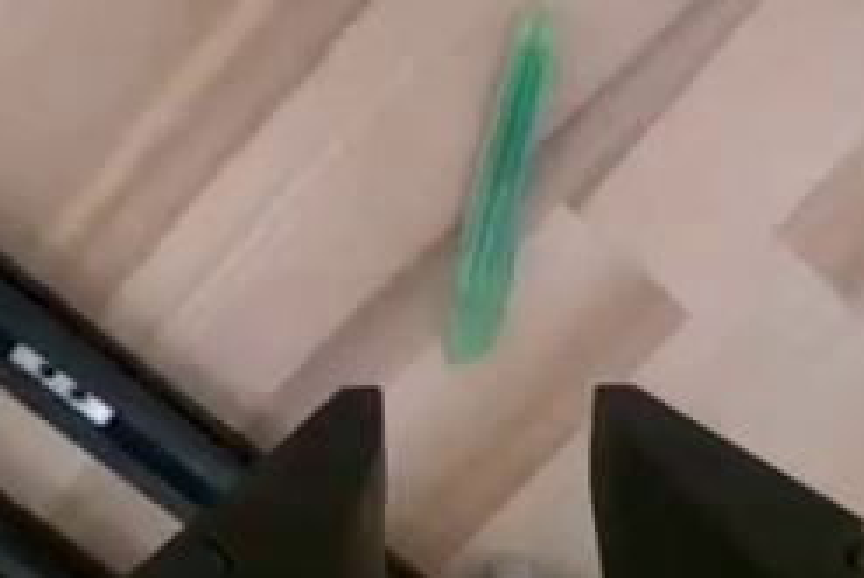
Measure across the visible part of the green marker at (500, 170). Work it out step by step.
Physical span ≈ 9.0 cm
Endpoints: (464, 361), (531, 10)
Span in pixels = √((531 − 464)² + (361 − 10)²) = 357 px
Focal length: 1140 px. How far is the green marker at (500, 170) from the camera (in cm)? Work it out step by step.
Distance = focal length × physical span ÷ span in pixels = 1140 × 9.0 ÷ 357 = 28.7 cm
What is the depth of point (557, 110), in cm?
28.1
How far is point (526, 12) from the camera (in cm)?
27.4
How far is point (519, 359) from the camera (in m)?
0.297
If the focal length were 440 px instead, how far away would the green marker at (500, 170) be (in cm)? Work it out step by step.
Distance = focal length × physical span ÷ span in pixels = 440 × 9.0 ÷ 357 = 11.1 cm
